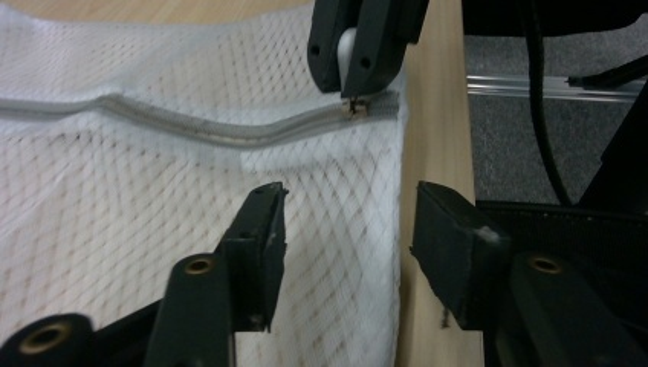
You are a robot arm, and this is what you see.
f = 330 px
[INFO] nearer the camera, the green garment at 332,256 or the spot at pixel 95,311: No green garment in this image
